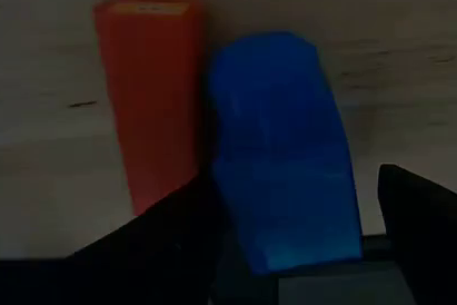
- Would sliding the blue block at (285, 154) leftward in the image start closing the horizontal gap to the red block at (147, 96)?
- Yes.
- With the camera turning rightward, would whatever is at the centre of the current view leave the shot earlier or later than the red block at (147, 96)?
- Later.
